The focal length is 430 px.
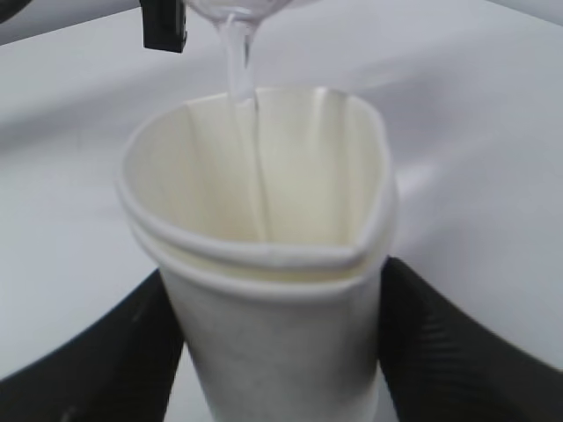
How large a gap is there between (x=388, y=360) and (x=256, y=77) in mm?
347

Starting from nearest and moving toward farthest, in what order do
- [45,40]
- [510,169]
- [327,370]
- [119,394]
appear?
[119,394], [327,370], [510,169], [45,40]

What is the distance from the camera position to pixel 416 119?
32.3cm

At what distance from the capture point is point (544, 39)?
1.265 ft

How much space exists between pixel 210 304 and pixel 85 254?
8.17 inches

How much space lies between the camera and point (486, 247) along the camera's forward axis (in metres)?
0.226

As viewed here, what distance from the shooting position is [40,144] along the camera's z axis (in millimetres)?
373

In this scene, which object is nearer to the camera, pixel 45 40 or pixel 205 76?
pixel 205 76

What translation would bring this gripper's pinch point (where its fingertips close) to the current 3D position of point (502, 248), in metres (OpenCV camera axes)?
(0.114, 0.002, 0.103)

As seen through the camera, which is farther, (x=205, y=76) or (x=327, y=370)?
(x=205, y=76)

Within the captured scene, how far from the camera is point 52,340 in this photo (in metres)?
0.220

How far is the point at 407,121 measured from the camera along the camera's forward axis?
321 mm

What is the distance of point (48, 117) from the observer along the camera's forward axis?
410 mm

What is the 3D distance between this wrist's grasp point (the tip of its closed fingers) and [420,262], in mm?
126

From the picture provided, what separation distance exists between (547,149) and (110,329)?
28.4 cm

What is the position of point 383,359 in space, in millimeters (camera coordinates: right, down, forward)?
(26, 43, 112)

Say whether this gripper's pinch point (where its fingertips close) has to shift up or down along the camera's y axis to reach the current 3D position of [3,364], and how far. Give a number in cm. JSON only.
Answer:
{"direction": "down", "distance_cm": 5.8}

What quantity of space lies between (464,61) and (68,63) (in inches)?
16.93

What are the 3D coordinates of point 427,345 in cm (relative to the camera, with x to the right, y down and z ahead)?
(2.8, 2.9, 8.4)

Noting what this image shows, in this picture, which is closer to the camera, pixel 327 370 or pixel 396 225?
pixel 327 370

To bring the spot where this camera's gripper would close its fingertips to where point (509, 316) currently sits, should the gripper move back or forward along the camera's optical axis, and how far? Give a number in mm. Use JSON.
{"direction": "forward", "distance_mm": 75}

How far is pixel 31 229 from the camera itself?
289 mm

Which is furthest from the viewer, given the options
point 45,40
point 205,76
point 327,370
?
point 45,40

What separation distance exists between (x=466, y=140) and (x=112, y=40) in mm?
453

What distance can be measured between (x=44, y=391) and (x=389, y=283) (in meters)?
0.074

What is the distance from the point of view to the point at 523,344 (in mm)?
185

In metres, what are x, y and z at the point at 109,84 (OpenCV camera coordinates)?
(-0.180, -0.114, 0.449)
